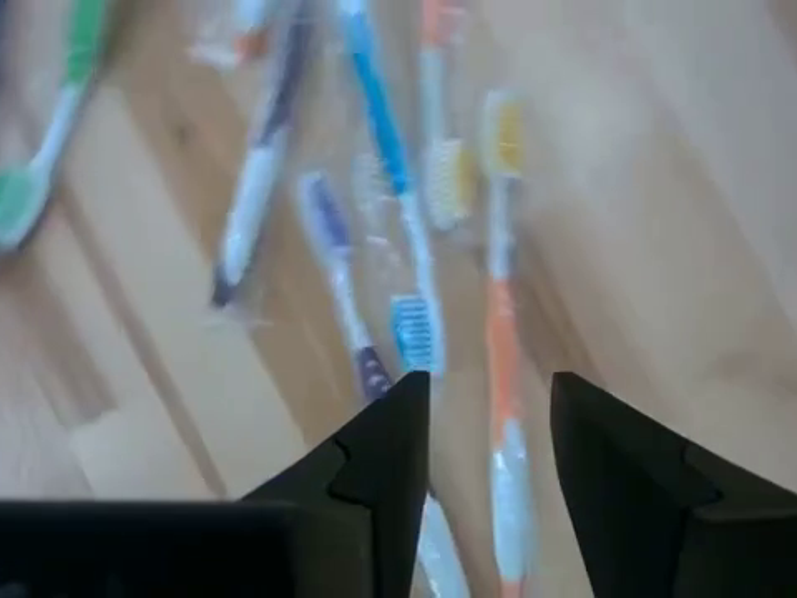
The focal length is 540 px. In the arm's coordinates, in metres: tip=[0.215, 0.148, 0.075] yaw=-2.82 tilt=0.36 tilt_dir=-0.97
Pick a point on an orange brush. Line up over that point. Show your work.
Orange brush: pixel (498, 316)
Spot straight below the gripper: (494, 348)
Gap right in the picture ≈ 0.002 m
Gap up in the picture ≈ 0.012 m
Picture right, in the arm's axes = (cos(yaw), sin(yaw)) = (cos(-2.82), sin(-2.82)) = (-0.949, -0.316)
Picture up, in the arm's axes = (-sin(yaw), cos(yaw)) = (0.316, -0.949)
Move = gap right × picture right + gap up × picture up = 0.002 × (-0.949, -0.316) + 0.012 × (0.316, -0.949) = (0.002, -0.012) m
Target = tip + move = (0.215, 0.148) + (0.002, -0.012) = (0.217, 0.136) m
Distance to move = √(0.002² + (-0.012)²) = 0.012 m
Already lined up (within 0.02 m)? 0.012 < 0.02, so yes
